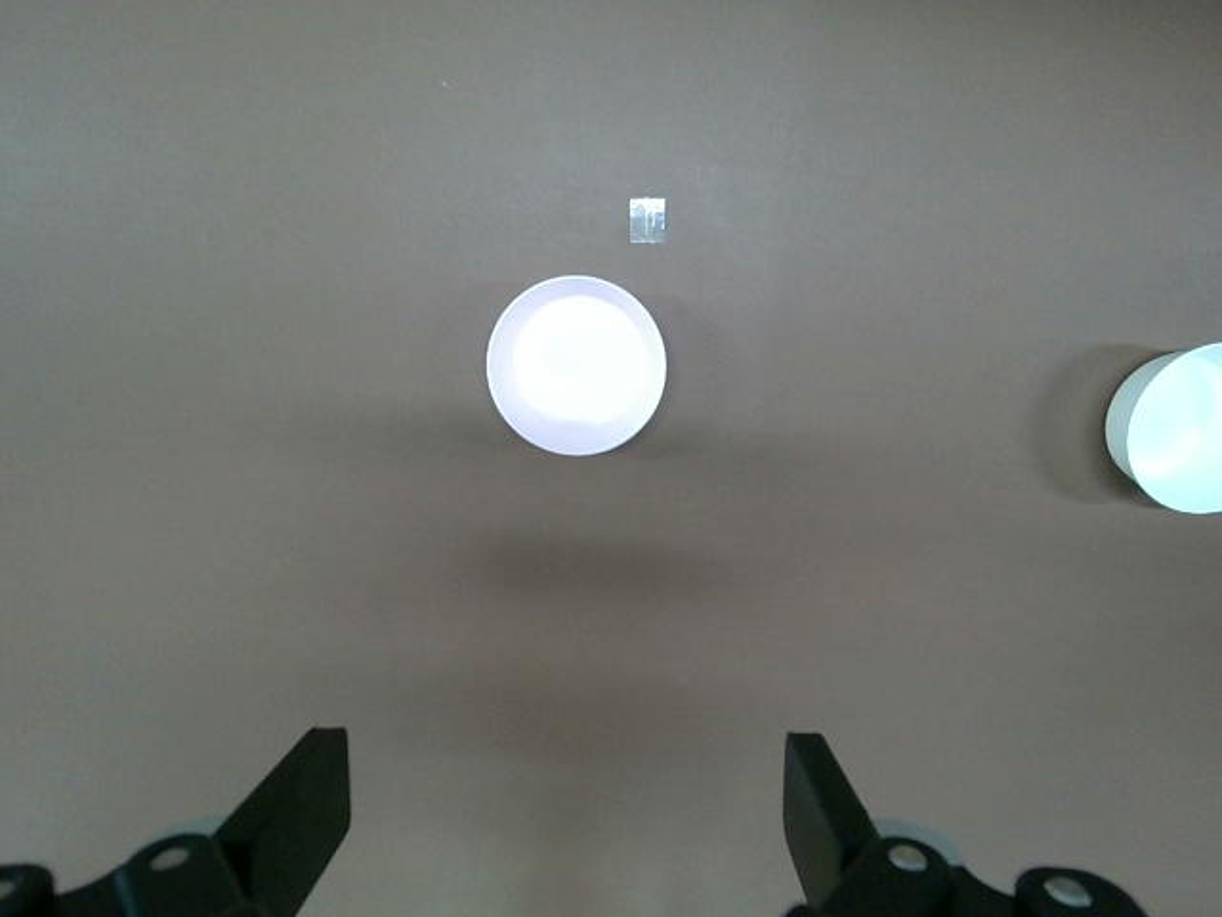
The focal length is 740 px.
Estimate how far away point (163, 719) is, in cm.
60.3
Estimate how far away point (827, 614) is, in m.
0.574
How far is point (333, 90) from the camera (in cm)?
49.1
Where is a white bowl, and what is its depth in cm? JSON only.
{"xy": [575, 348], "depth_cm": 52.5}
